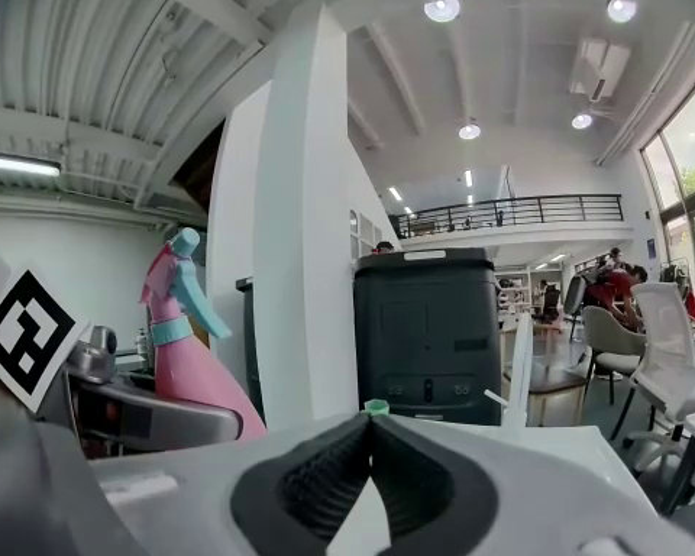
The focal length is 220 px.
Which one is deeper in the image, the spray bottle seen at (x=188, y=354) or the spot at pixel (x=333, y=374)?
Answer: The spot at pixel (x=333, y=374)
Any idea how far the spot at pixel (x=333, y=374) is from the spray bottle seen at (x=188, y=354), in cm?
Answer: 51.9 cm
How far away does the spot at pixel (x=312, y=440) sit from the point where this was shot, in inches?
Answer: 2.7 in
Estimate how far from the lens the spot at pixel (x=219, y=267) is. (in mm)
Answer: 1233 mm
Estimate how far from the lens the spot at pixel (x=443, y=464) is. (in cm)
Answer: 5.0 cm
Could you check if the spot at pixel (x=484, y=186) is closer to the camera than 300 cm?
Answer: No
